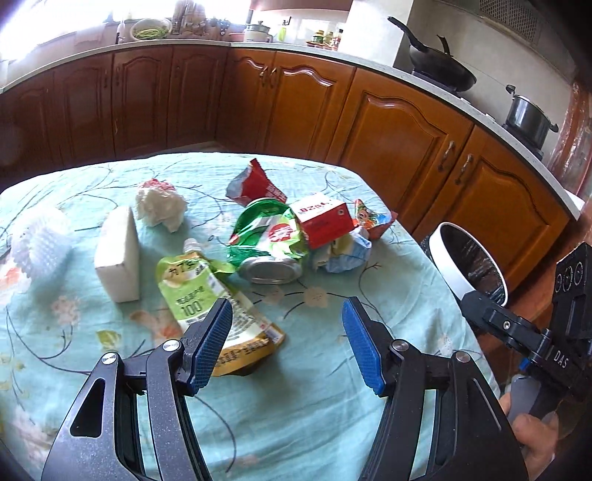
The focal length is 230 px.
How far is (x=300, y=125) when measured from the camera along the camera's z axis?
2.905 feet

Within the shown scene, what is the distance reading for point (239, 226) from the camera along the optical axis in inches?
8.86

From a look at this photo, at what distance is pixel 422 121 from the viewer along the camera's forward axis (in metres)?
0.535

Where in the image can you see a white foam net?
(41, 241)

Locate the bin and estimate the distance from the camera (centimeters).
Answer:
[470,263], 36.4 centimeters

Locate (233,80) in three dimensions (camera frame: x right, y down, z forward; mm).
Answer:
(-300, -946, 1053)

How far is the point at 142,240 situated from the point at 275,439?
221mm

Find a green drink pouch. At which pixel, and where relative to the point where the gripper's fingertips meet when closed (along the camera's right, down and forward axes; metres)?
(207, 292), offset (-0.058, 0.003, 0.032)

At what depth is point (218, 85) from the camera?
3.672 ft

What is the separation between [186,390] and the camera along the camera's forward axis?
0.062 m

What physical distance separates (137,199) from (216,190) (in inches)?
5.07

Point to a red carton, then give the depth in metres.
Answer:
(324, 218), 0.204 metres

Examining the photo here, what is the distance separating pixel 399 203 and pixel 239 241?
2.218 feet

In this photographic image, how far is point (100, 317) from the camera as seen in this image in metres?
0.139

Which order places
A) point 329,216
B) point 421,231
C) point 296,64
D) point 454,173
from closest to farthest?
point 329,216, point 454,173, point 421,231, point 296,64

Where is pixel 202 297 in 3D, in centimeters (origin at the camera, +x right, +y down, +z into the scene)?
(-6.3, 4.1, 16.2)

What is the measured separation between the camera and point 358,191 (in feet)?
1.269

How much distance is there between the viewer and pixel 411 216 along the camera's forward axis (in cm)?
69.2

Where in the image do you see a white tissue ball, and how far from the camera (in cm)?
(159, 205), 19.8 cm

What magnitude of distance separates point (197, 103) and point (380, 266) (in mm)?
1391

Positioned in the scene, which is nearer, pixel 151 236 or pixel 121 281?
pixel 121 281

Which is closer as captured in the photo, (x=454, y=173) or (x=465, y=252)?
(x=465, y=252)

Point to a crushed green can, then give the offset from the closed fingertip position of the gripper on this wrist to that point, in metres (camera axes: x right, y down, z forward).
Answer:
(270, 241), offset (-0.013, -0.037, 0.082)
